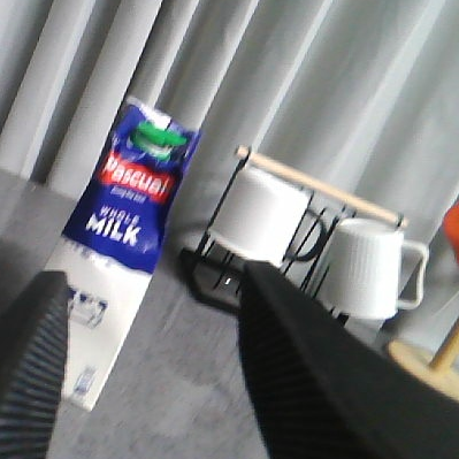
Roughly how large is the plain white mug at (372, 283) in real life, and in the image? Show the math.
True size: about 11.3 cm
Edge pixels: (367, 318), (383, 225)
Size in pixels = sqrt((383 - 367)^2 + (318 - 225)^2) = 94 px
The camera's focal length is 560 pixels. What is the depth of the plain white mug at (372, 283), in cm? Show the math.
Depth = focal length * true size / size in pixels = 560 * 11.3 / 94 = 67.3 cm
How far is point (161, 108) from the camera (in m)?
0.847
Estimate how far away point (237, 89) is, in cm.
82.3
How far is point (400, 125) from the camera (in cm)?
83.8
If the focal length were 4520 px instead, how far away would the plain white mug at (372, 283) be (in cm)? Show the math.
Depth = focal length * true size / size in pixels = 4520 * 11.3 / 94 = 543.4 cm
